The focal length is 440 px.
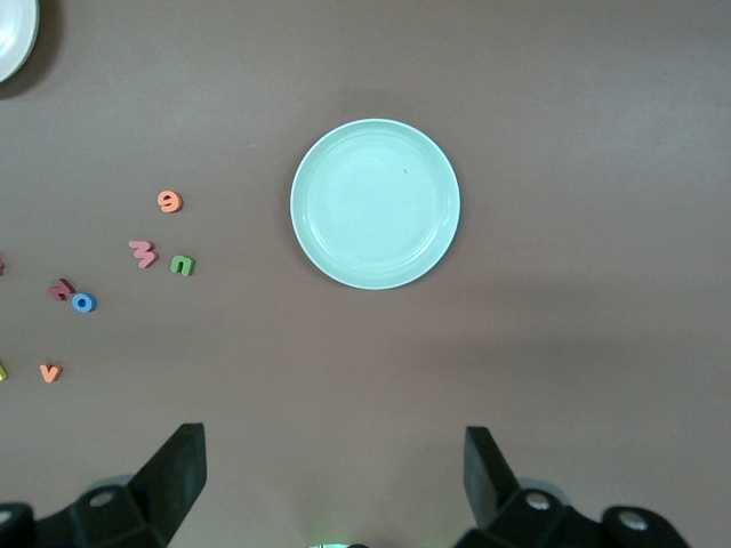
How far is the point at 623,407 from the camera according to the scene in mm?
599

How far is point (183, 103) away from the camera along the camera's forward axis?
0.516 metres

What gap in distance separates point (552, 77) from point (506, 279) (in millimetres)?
244

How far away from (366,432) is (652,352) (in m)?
0.399

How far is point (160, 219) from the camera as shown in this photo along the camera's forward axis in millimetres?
546

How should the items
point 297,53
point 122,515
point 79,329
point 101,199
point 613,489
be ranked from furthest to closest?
point 613,489
point 79,329
point 101,199
point 297,53
point 122,515

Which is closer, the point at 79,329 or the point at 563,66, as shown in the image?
the point at 563,66

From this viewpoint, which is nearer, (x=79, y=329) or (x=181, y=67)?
(x=181, y=67)

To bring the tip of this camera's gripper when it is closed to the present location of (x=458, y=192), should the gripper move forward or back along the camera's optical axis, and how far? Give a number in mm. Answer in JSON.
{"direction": "forward", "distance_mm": 351}

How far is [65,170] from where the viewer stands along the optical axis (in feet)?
1.751

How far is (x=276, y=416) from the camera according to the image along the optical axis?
23.80 inches

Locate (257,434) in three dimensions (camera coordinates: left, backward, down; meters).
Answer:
(0.154, -0.611, 0.220)

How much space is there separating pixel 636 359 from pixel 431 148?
392 millimetres

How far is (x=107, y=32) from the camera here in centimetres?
50.1

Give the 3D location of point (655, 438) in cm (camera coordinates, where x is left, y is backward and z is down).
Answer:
(-39.9, -60.9, 22.7)

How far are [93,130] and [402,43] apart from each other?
0.380m

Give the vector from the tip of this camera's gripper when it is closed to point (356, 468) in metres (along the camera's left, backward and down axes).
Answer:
(0.005, -0.458, 0.213)

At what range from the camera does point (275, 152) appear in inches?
20.81

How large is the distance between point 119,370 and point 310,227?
0.328 metres

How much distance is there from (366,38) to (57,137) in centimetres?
38.6

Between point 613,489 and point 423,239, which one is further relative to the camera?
point 613,489

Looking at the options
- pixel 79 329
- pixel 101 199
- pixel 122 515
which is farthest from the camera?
pixel 79 329

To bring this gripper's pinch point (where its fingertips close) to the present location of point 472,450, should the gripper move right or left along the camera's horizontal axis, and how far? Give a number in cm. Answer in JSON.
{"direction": "right", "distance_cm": 4.3}

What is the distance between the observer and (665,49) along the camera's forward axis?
0.503 meters

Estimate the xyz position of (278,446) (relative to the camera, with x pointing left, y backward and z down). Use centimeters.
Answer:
(12.6, -61.5, 23.9)

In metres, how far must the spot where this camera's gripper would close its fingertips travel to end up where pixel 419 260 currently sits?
0.395

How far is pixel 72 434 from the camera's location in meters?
0.612
